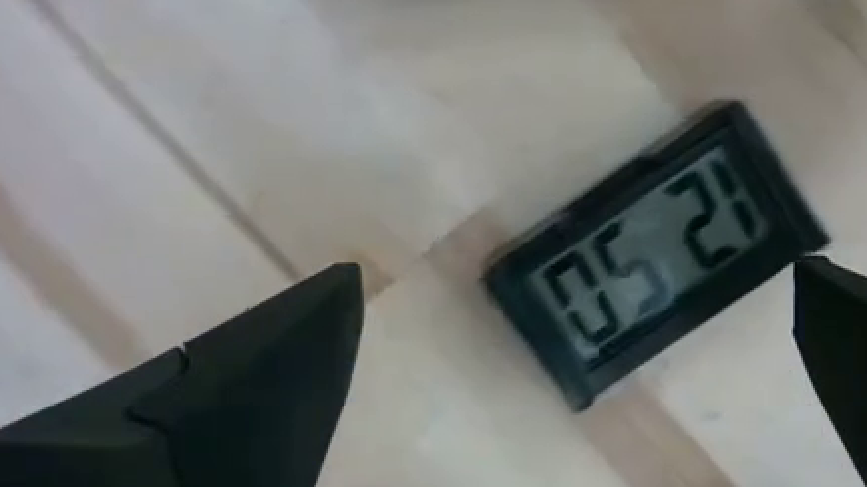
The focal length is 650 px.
the small display located at column 683, row 231_width ... 35 millimeters.
the small display located at column 683, row 231 depth ... 131 millimeters.
length (the small display located at column 683, row 231) ... 62 millimeters.
